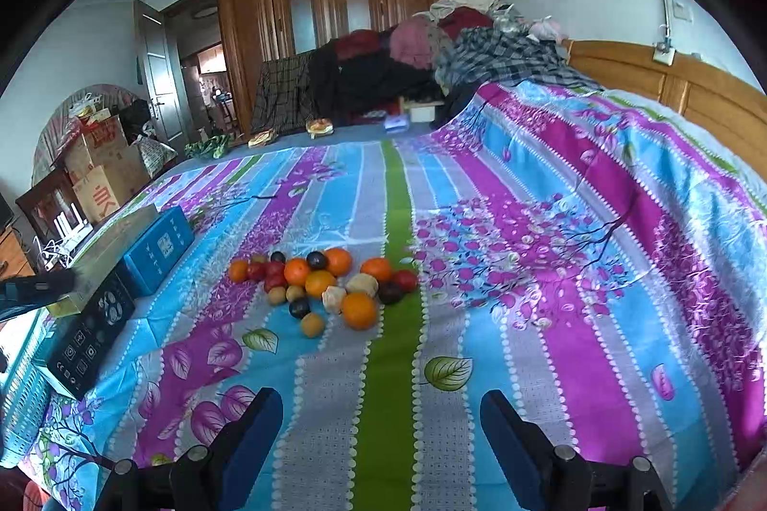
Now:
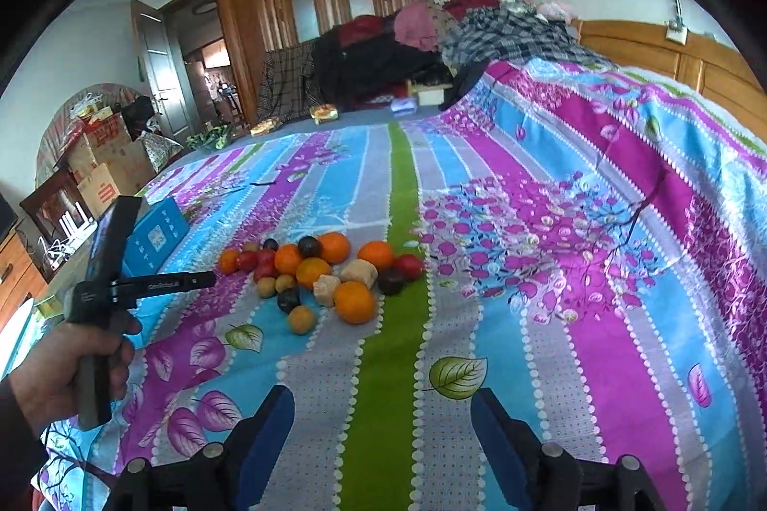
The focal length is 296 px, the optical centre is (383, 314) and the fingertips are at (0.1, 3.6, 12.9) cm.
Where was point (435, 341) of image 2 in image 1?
[429, 343]
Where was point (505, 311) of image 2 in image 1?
[488, 319]
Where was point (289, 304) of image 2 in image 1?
[301, 311]
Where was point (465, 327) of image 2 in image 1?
[454, 332]
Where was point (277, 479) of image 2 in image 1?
[296, 460]
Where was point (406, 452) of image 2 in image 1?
[408, 433]
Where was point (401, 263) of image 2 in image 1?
[398, 277]
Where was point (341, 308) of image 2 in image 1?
[347, 316]
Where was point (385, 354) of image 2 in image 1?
[387, 354]
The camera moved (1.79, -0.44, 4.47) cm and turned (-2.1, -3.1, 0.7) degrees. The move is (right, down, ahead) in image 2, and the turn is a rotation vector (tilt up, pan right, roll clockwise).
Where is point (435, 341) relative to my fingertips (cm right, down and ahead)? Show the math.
In image 1: (429, 343)
Lens distortion: small
Corrected for the turn = (429, 343) rotated by (2.1, 3.1, -0.7) degrees = (446, 332)
Disparity in x = 446 - 435 = 11 px
Pixels from centre = 446 - 383 = 63 px
Depth = (focal length · move right - pixels from centre · move ahead) / disparity = (296 · 1.79 - 63 · 4.47) / 11 = (529.84 - 281.61) / 11 = 248.23 / 11 = 22.6 cm
Right of the camera = (x - centre x) · depth / focal length = (435 - 383) · 22.6 / 296 = 4.0 cm
Down from the camera = (y - centre y) · depth / focal length = (341 - 314) · 22.6 / 296 = 2.1 cm
From the fingertips = (right, down, depth) - fingertips = (4.0, 2.1, 22.6) - (0.1, 3.6, 12.9) = (3.9, -1.5, 9.7) cm
Between the fingers? no
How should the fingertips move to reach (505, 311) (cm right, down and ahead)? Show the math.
In image 1: (488, 319)
Lens distortion: small
Corrected for the turn = (488, 319) rotated by (2.1, 3.1, -0.7) degrees = (506, 307)
Disparity in y = 307 - 311 = -4 px, too small to triangulate
Depth ≈ 23.5 cm
Right of the camera ≈ 10.4 cm
Down from the camera ≈ -0.3 cm
From the fingertips = (right, down, depth) - fingertips = (10.4, -0.3, 23.5) - (0.1, 3.6, 12.9) = (10.3, -3.9, 10.6) cm
Between the fingers? no
